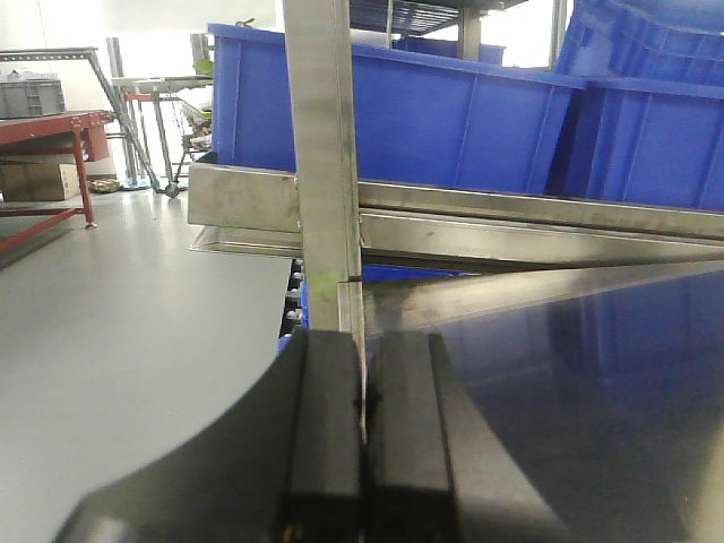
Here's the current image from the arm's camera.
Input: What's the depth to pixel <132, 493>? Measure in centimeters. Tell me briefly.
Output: Pixel <132, 493> has a depth from the camera of 6.3 centimeters.
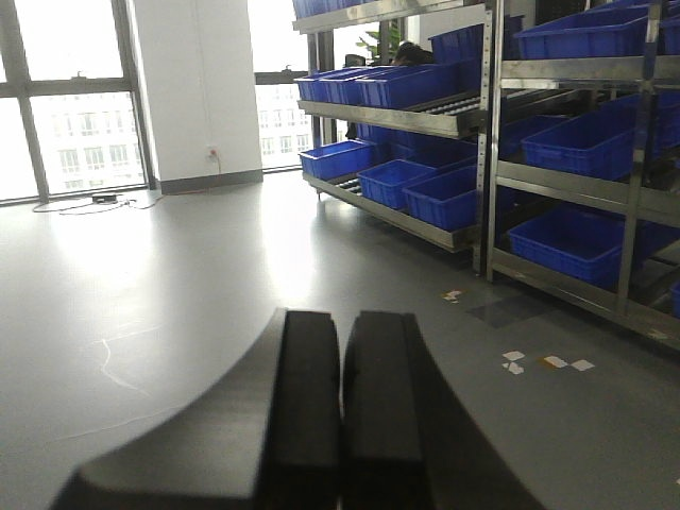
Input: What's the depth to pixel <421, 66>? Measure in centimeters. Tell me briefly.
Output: Pixel <421, 66> has a depth from the camera of 277.6 centimeters.
